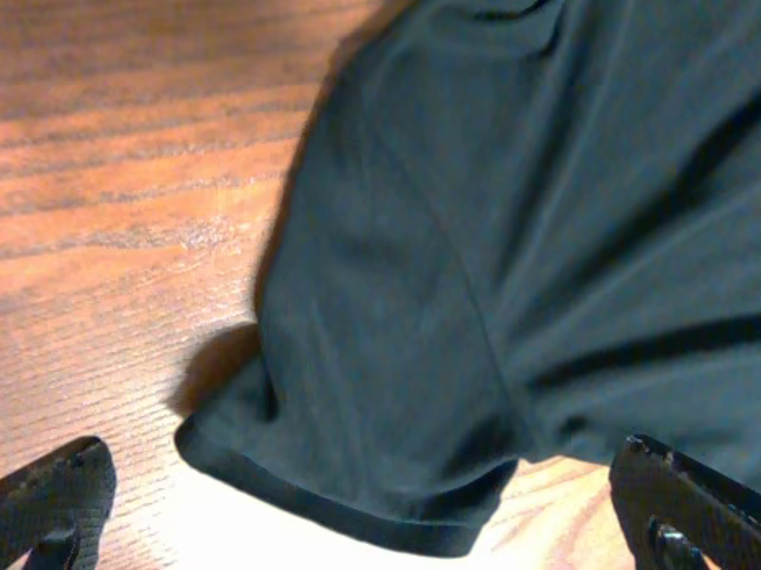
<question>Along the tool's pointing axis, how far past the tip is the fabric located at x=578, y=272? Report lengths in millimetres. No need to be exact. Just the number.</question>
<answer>169</answer>
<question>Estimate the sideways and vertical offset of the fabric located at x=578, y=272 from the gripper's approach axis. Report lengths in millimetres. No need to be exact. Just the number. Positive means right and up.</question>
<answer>(106, -44)</answer>
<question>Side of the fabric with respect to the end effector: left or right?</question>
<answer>right</answer>
